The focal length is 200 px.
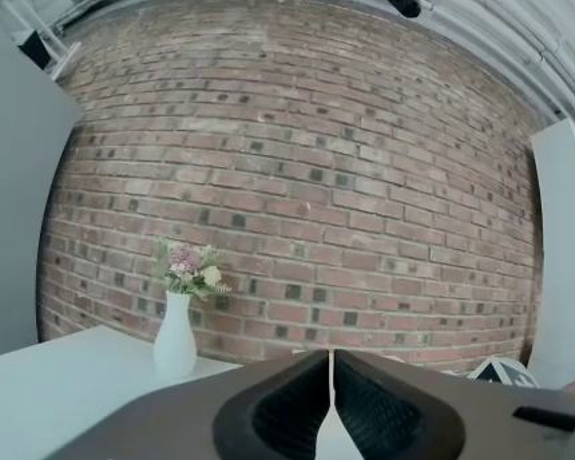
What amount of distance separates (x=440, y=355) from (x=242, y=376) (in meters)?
0.818

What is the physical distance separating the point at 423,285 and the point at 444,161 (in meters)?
0.509

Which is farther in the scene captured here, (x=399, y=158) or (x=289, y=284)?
(x=399, y=158)

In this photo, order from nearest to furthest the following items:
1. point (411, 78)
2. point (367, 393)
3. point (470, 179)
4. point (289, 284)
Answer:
point (367, 393), point (289, 284), point (470, 179), point (411, 78)

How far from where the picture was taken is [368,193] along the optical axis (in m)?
0.618

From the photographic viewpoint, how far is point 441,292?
554 mm

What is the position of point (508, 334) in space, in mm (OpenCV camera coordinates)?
(986, 467, 499)

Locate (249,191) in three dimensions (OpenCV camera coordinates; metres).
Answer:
(-0.117, -0.116, 0.626)

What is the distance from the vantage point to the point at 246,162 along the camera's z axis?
25.31 inches

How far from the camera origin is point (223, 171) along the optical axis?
0.640 metres

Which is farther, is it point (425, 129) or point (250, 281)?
point (425, 129)

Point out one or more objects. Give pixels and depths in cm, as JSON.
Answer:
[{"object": "vase", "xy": [175, 330], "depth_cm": 43.1}]

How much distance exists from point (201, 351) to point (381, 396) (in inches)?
25.99

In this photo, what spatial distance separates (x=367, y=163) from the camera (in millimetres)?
636

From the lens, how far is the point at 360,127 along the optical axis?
66.0cm

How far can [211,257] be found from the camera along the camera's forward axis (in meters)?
0.479

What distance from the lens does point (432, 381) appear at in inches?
1.82

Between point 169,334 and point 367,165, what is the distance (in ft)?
2.447
